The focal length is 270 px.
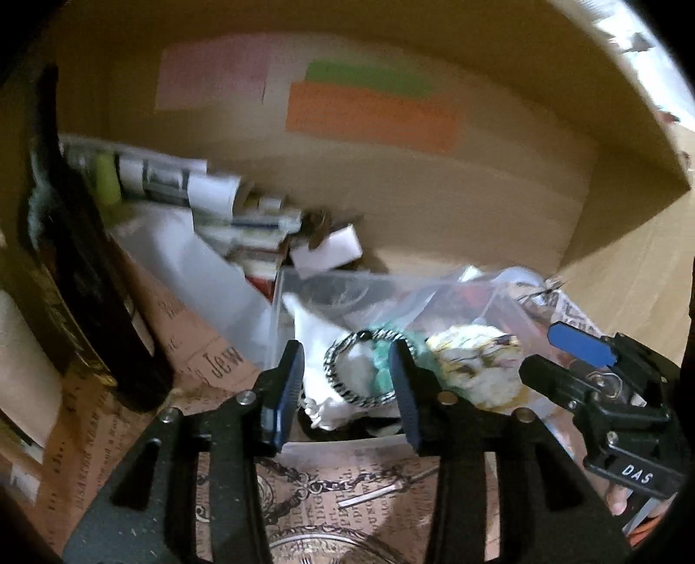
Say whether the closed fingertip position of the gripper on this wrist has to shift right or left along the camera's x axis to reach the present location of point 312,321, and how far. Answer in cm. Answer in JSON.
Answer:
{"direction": "left", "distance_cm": 2.5}

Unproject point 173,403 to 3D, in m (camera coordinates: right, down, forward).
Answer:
(-0.157, 0.110, 0.184)

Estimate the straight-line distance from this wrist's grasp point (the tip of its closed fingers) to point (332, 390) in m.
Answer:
0.041

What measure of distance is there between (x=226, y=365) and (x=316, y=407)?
0.088 meters

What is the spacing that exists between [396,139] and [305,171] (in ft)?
0.383

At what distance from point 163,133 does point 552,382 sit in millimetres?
434

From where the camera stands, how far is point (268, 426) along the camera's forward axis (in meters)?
0.070

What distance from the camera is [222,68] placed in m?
0.207

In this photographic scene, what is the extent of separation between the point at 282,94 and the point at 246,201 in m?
0.132

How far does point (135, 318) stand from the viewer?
0.162 metres

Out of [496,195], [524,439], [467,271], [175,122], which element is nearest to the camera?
[524,439]

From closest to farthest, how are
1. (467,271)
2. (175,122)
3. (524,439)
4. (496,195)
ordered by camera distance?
(524,439) < (175,122) < (496,195) < (467,271)

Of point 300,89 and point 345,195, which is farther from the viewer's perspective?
point 345,195

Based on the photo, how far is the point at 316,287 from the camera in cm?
27.7

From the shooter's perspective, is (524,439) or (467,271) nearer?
(524,439)

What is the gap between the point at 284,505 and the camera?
0.453ft

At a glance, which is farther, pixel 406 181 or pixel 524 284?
pixel 524 284

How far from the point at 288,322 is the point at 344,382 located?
2.61 inches

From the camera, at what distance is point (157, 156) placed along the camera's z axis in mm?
153

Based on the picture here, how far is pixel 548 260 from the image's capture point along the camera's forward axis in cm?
41.1

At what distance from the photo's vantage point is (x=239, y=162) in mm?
281

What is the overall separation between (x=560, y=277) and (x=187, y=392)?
2.047 feet

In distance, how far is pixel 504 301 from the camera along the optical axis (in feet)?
0.907

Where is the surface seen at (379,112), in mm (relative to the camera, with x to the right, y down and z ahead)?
(37, -195, 265)

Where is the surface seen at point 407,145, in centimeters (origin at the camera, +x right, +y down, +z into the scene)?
(7.3, -16.5, 29.1)

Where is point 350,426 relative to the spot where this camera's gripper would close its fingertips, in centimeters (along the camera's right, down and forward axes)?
(0.2, 6.8, 3.7)

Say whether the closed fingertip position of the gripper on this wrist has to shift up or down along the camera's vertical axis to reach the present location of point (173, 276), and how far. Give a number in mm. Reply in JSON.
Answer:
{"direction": "up", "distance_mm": 38}
